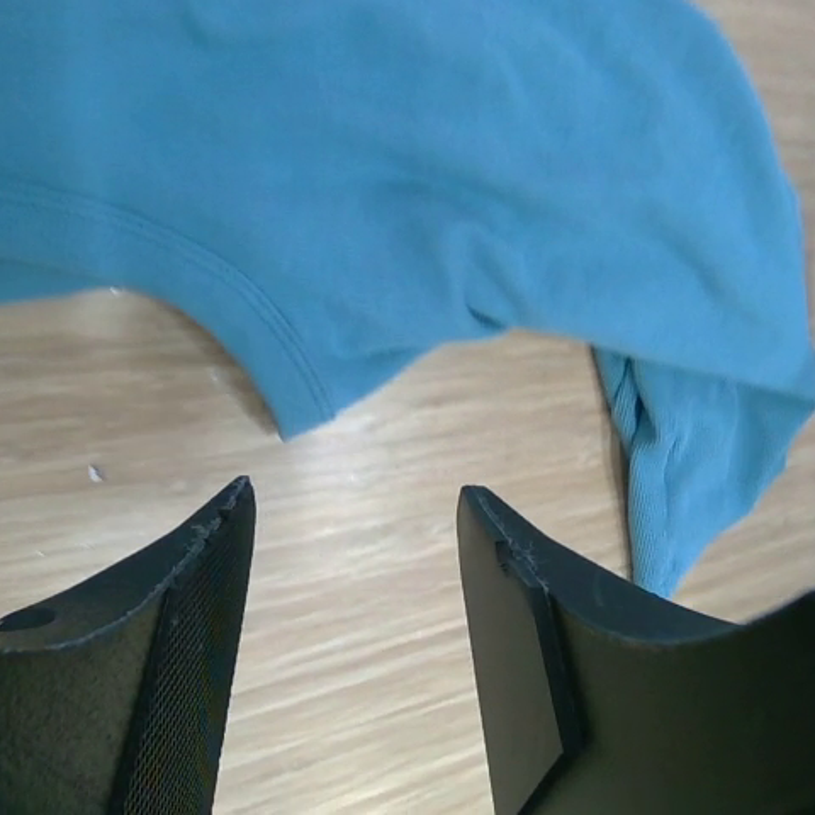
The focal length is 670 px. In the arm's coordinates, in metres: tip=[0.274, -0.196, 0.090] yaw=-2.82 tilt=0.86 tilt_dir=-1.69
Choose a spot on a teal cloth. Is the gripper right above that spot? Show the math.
Teal cloth: pixel (360, 185)
Where the gripper would land: (256, 441)
Error right in the image ≈ 0.023 m
Error up in the image ≈ 0.078 m
Image right, in the arm's axes = (cos(yaw), sin(yaw)) = (cos(-2.82), sin(-2.82)) = (-0.949, -0.316)
Image up, in the arm's axes = (-sin(yaw), cos(yaw)) = (0.316, -0.949)
Move = error right * image right + error up * image up = 0.023 * (-0.949, -0.316) + 0.078 * (0.316, -0.949) = (0.003, -0.081) m
New position = tip + move = (0.274, -0.196) + (0.003, -0.081) = (0.277, -0.277) m
Length of the move = sqrt(0.003^2 + (-0.081)^2) = 0.081 m
Lined up (within 0.02 m)? 0.081 >= 0.02, so no
